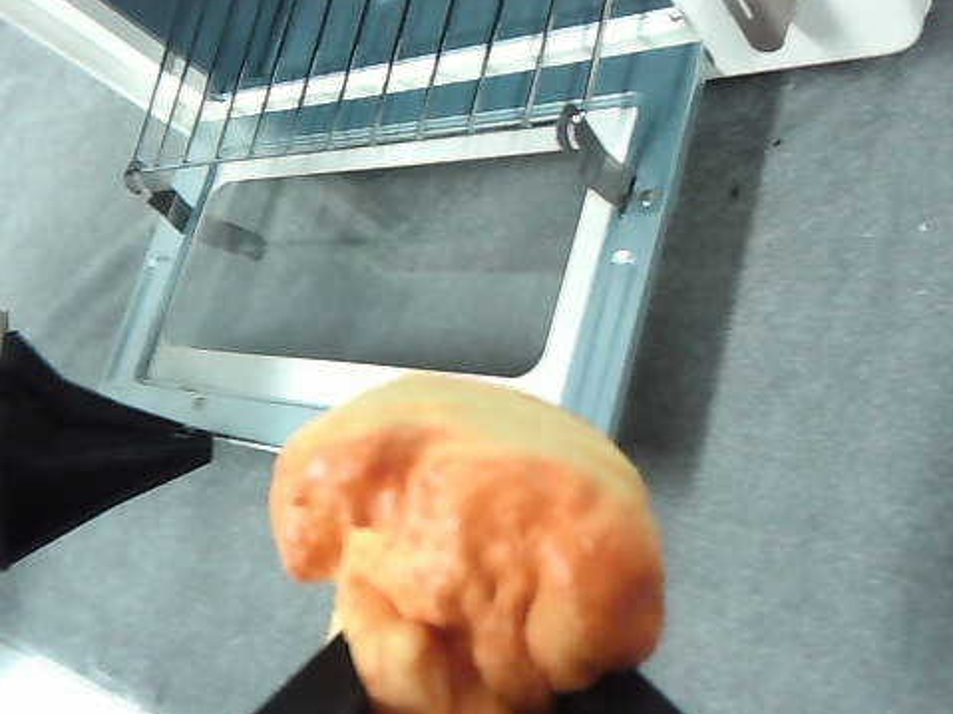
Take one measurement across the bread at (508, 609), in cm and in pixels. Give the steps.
Actual span ≈ 3.3 cm
Opposite edges: (352, 657), (660, 563)
Apparent span = sqrt((660 - 352)^2 + (657 - 563)^2) = 322 px
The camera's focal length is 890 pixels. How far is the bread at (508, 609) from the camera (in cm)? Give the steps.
Depth = focal length * actual span / apparent span = 890 * 3.3 / 322 = 9.1 cm
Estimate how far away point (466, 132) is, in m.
0.36
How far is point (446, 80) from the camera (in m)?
0.37
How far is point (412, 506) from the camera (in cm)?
9.1
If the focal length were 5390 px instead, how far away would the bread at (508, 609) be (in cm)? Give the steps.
Depth = focal length * actual span / apparent span = 5390 * 3.3 / 322 = 55.2 cm
